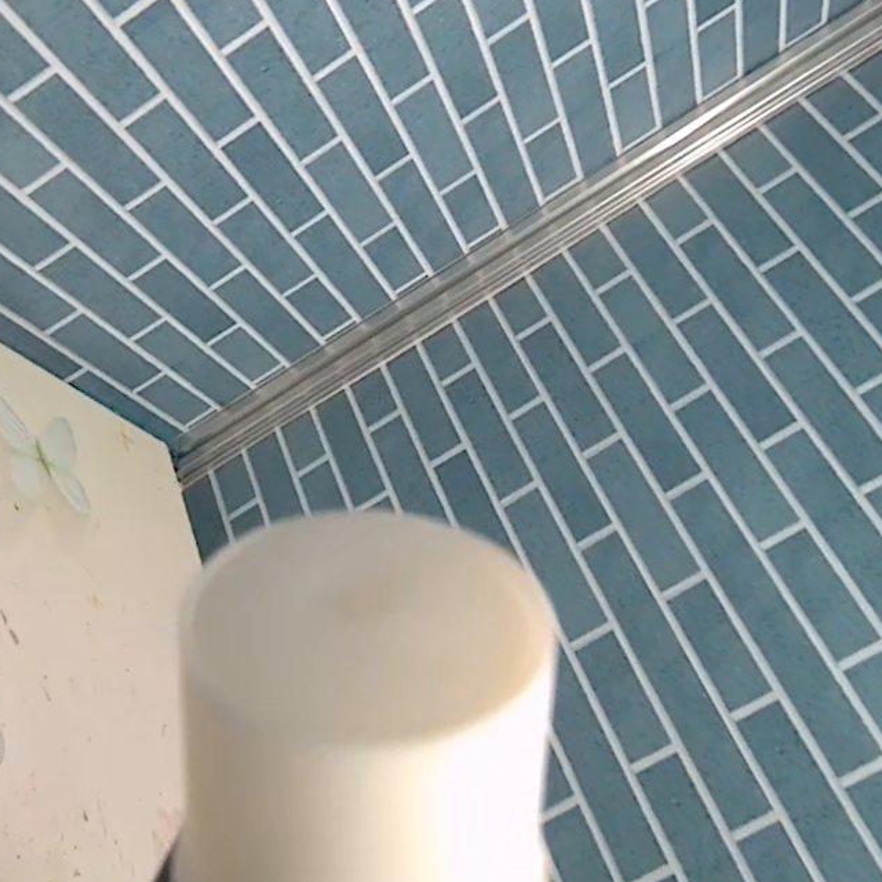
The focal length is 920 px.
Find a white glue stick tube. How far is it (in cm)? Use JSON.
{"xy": [365, 782], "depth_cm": 5.3}
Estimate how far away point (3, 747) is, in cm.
48.7
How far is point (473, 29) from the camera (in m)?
0.677
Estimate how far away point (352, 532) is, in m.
0.065
